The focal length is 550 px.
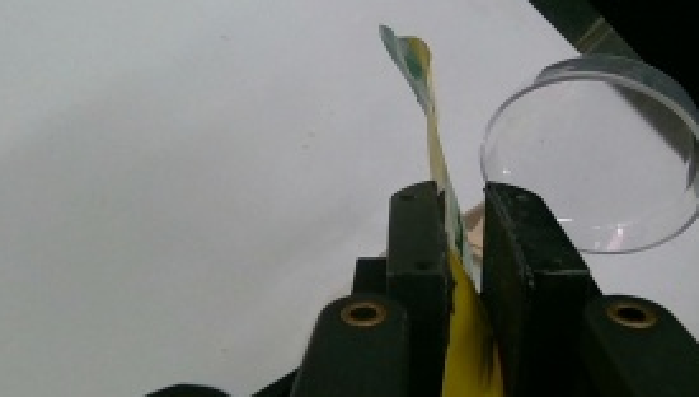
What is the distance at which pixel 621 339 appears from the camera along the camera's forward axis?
0.213ft

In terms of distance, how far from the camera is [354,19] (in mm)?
372

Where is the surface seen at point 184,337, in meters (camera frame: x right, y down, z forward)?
(-0.078, 0.066, 0.270)

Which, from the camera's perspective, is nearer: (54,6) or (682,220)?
(682,220)

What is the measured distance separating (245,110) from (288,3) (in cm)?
8.5

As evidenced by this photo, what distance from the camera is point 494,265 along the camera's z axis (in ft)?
0.310

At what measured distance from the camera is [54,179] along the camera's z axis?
0.922 ft

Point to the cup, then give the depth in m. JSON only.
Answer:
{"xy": [598, 151], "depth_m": 0.196}

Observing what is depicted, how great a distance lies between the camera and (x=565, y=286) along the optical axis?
7.6 cm

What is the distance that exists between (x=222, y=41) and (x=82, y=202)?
0.401 feet

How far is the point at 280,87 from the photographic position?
0.337 meters

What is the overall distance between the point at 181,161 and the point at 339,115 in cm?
9.6

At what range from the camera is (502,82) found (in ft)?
1.284

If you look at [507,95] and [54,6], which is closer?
[54,6]

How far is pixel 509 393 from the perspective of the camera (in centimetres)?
8.3

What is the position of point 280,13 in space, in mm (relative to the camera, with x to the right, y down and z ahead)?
(-42, -115, 356)

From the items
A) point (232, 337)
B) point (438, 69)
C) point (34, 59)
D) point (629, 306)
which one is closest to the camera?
point (629, 306)

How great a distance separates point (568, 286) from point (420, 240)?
0.025 metres
